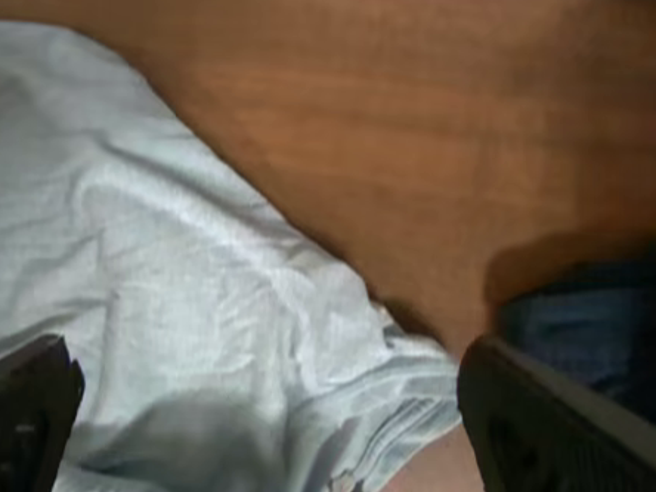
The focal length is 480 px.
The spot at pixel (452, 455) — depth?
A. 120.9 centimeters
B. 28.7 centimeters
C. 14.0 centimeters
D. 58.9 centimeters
B
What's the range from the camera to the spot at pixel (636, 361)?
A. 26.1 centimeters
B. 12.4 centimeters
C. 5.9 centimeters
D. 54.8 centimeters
A
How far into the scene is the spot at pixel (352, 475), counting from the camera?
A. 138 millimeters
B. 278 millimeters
B
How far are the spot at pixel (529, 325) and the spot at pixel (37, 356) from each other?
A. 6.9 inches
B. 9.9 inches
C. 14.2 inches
B
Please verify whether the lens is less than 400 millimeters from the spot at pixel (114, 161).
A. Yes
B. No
A
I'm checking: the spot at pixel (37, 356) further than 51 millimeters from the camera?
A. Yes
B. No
A
